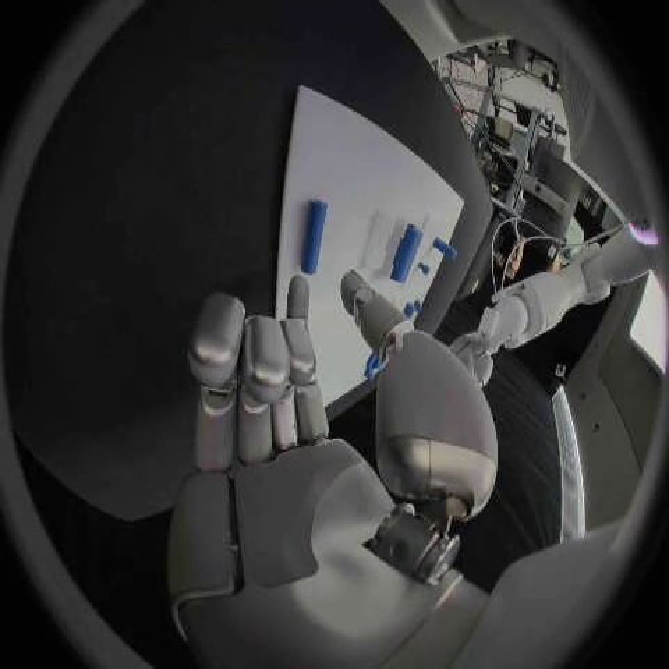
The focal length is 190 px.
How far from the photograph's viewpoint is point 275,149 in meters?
0.102

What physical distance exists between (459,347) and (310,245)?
1.418 ft

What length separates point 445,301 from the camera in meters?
0.609

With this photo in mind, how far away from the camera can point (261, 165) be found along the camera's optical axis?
0.104 meters

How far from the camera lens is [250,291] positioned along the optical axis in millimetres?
155

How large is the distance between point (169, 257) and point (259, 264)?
7.2 cm

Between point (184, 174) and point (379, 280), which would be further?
point (379, 280)

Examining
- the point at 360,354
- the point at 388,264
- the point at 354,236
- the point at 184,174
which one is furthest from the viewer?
the point at 360,354

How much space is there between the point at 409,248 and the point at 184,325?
0.245m

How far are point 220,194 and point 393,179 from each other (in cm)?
16.9

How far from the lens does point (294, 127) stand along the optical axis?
0.096 m

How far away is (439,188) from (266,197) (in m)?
0.256

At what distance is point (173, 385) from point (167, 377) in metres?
0.012

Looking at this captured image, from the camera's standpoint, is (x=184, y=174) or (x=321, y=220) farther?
(x=321, y=220)

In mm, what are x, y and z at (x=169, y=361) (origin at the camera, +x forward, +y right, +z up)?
(135, -148, -20)

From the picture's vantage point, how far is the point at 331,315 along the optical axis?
0.752 feet

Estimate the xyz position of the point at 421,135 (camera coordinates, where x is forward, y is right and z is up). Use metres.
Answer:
(0.156, 0.107, 0.186)

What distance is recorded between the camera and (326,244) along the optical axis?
0.170m

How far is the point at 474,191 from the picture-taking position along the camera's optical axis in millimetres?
310

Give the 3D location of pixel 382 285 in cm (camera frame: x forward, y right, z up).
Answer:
(26.6, 7.8, 5.8)

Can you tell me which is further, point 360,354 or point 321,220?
point 360,354

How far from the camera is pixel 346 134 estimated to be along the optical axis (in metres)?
0.117

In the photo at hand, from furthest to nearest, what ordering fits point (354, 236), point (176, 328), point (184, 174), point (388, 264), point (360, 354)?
point (360, 354)
point (388, 264)
point (354, 236)
point (176, 328)
point (184, 174)
